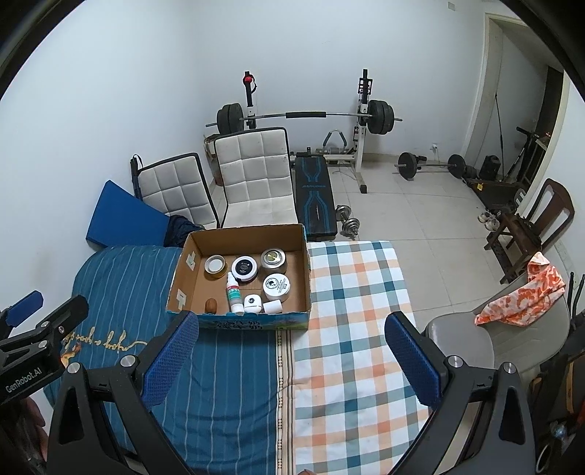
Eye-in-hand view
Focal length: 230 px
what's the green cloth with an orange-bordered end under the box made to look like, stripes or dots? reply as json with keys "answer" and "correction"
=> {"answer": "stripes", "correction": "the cloth is blue, not green"}
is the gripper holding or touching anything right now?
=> no, the black jaws at the bottom of the view are open and nothing is between them.
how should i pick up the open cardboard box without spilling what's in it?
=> hold it from two opposite sides and keep it level as you lift, since the top is open and the items inside are loose.
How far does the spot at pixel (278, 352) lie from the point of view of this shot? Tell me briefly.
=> Estimated at 48 cm.
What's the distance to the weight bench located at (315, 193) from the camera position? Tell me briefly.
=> The depth is 168 cm.
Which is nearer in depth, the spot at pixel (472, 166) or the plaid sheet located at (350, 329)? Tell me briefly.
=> The plaid sheet located at (350, 329) is nearer the lens.
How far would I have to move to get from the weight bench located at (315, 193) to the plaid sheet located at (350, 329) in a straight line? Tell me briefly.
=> My estimate is 133 cm.
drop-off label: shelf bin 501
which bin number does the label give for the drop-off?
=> bin 501
